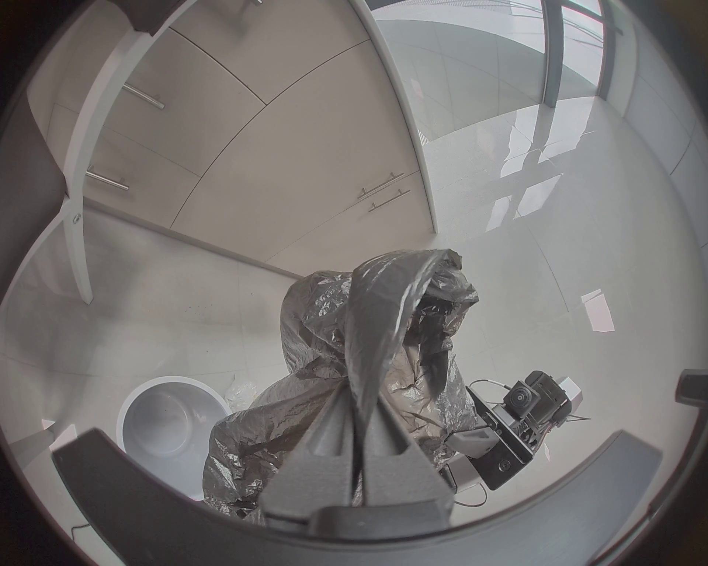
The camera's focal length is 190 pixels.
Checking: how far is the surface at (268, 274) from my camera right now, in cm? The surface at (268, 274) has a depth from the camera of 89.1 centimetres.
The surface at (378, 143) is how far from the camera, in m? The camera sees the surface at (378, 143) at a depth of 0.393 metres.
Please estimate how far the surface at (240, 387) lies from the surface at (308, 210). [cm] Straight-line distance, the surface at (240, 387) to the surface at (308, 210): 58.3 centimetres.
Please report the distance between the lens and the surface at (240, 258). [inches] In camera coordinates, the surface at (240, 258) has a depth of 29.3 inches.
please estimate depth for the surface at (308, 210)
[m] The surface at (308, 210) is at a depth of 0.553 metres.
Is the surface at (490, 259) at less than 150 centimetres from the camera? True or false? true
